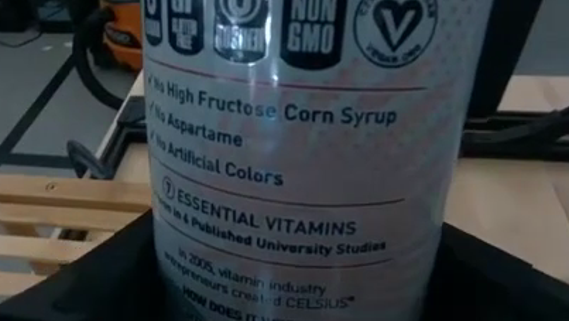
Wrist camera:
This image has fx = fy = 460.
Between the point at (115, 156) and the point at (0, 273), the one lying at greater depth is the point at (115, 156).
The estimated depth of the point at (7, 242) from the camera is 28.4 centimetres.
From the viewpoint of this photo, the point at (64, 33) is 251.7 centimetres away.
The range from the camera to the point at (319, 120) is 6.4 centimetres.
